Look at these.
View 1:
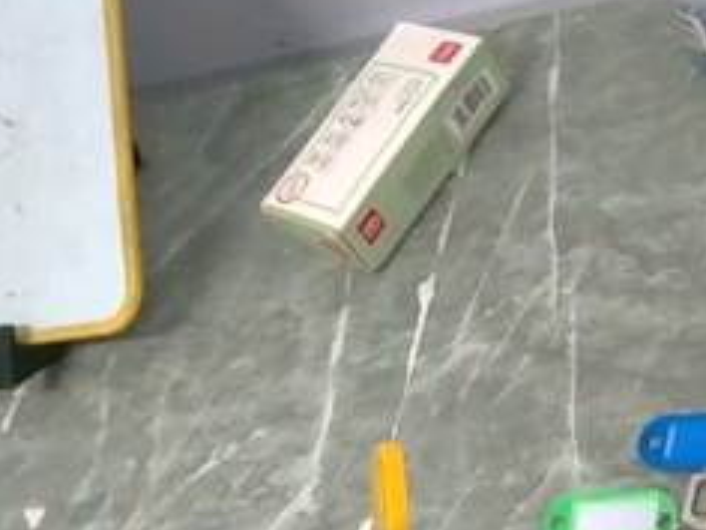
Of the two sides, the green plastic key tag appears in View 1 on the right.
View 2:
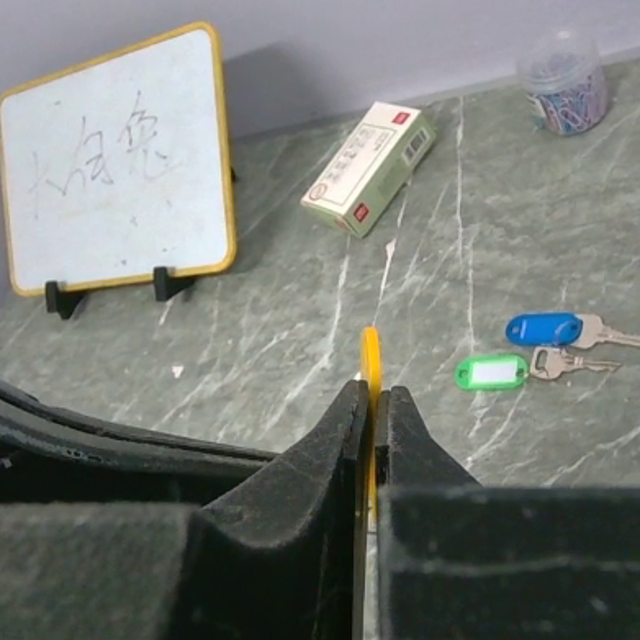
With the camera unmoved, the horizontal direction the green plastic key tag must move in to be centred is left.
